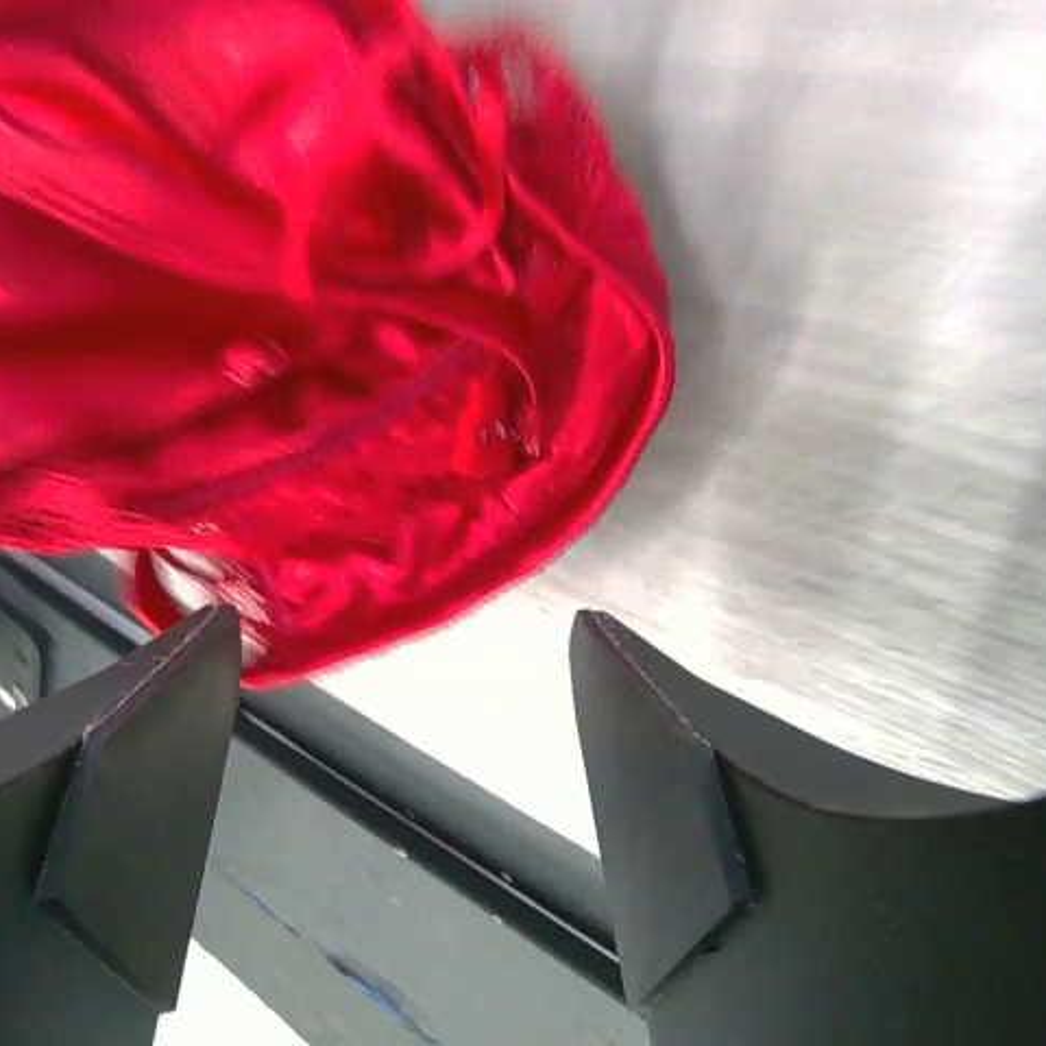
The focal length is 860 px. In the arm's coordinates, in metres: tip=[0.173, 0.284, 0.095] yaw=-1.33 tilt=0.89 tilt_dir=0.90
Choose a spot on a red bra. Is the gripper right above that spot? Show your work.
Red bra: at (290, 303)
Going straight down, the gripper lands at: (542, 567)
Offset right in the picture: about -0.034 m
Offset up in the picture: about 0.056 m
Picture right, in the arm's axes = (cos(yaw), sin(yaw)) = (cos(-1.33), sin(-1.33)) = (0.238, -0.971)
Picture up, in the arm's axes = (-sin(yaw), cos(yaw)) = (0.971, 0.238)
Move = offset right * picture right + offset up * picture up = -0.034 * (0.238, -0.971) + 0.056 * (0.971, 0.238) = (0.046, 0.046) m
Target = tip + move = (0.173, 0.284) + (0.046, 0.046) = (0.219, 0.330) m
Distance to move = sqrt(0.046^2 + 0.046^2) = 0.065 m
Lined up (within 0.02 m)? 0.065 >= 0.02, so no
